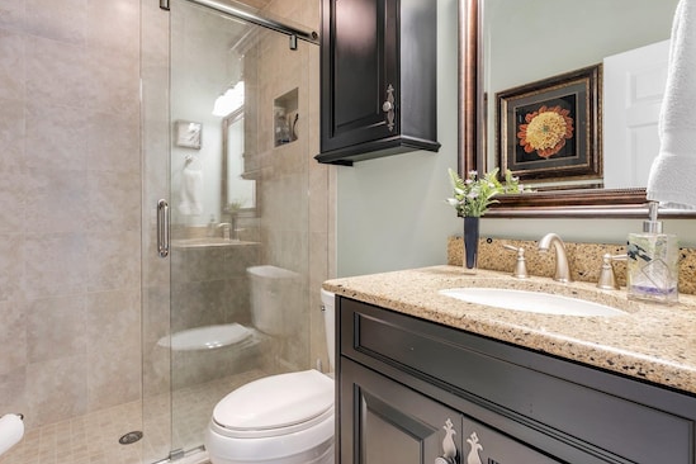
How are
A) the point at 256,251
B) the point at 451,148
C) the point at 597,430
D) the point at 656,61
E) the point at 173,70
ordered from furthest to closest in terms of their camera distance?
the point at 256,251 → the point at 173,70 → the point at 451,148 → the point at 656,61 → the point at 597,430

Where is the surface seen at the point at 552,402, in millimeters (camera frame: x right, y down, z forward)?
(303, 253, 553)

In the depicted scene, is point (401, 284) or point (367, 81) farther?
point (367, 81)

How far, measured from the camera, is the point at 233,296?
1919 mm

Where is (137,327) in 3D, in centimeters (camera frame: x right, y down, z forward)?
(-126, 57, 216)

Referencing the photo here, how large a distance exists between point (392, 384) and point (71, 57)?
2.33 metres

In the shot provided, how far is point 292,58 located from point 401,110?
101 cm

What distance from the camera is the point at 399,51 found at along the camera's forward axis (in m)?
1.25

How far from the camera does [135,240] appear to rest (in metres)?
2.14

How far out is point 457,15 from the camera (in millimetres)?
1308

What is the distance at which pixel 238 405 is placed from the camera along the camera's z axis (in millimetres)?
1283

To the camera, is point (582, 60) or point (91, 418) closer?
point (582, 60)

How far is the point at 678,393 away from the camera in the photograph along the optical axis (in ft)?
1.46

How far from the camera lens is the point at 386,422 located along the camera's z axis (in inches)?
32.4

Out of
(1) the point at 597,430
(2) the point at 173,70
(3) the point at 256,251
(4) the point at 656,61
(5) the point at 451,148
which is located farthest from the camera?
(3) the point at 256,251

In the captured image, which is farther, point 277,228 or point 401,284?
point 277,228

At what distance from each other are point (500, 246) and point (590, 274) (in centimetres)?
26

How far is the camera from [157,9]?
2159 mm

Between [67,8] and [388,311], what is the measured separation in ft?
7.81

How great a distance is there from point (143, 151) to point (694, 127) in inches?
91.5

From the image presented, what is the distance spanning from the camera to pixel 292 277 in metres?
2.05

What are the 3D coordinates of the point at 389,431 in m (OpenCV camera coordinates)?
(0.09, 0.44, 0.81)

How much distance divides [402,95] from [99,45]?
6.04 feet
